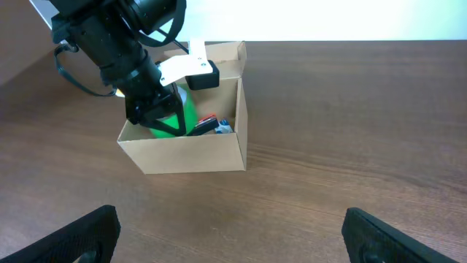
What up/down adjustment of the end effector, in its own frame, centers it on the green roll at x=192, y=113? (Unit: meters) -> 0.074 m down
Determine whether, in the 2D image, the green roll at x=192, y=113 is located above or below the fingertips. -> above
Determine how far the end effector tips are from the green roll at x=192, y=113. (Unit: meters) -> 0.333 m
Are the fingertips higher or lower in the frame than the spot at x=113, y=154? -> lower
